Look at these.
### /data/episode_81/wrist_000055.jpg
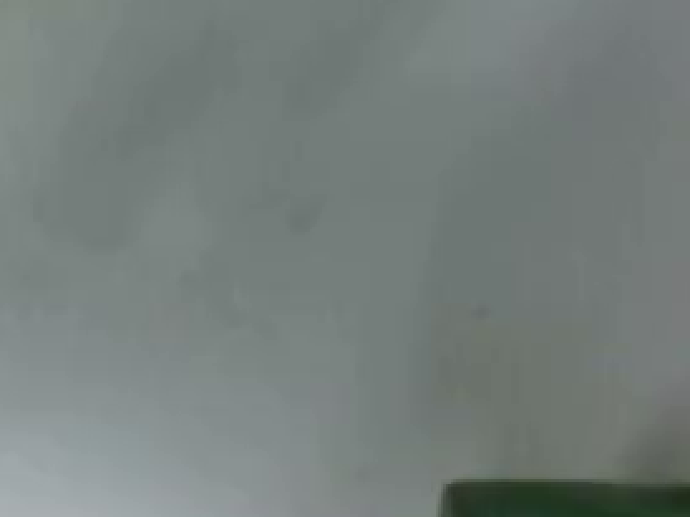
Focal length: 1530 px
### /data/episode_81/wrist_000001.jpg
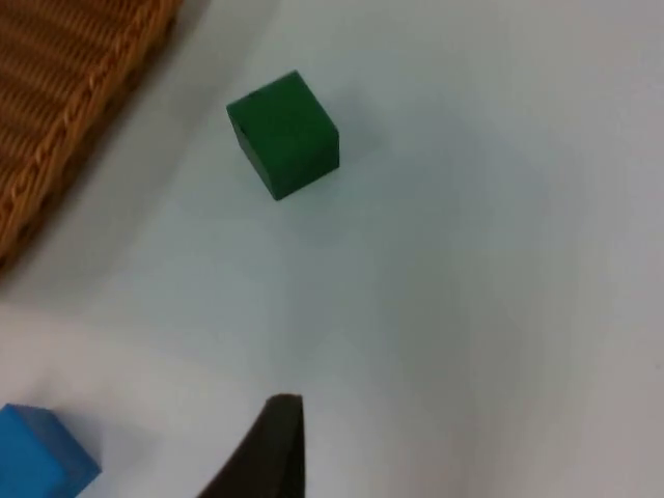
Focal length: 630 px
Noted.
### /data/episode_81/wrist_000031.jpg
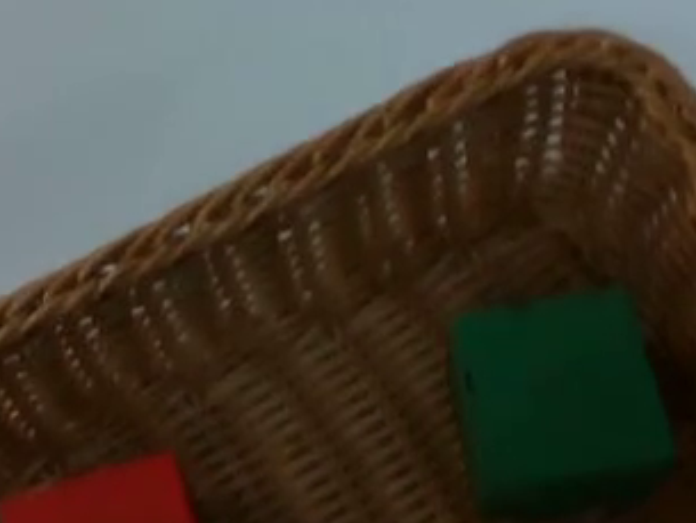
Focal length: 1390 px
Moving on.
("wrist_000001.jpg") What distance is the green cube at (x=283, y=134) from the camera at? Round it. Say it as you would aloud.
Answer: thirty-seven centimetres
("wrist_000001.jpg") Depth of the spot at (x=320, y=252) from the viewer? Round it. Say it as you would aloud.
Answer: thirty-nine centimetres
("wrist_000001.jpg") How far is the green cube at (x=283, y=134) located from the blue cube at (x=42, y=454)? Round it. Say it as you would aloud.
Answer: twenty-one centimetres
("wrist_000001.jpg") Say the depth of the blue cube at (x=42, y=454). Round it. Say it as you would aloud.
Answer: thirty-two centimetres
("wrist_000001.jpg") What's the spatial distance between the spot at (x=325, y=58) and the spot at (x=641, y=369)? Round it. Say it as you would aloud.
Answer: twenty-eight centimetres
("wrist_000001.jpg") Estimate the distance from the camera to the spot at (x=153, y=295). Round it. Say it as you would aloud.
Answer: thirty-nine centimetres
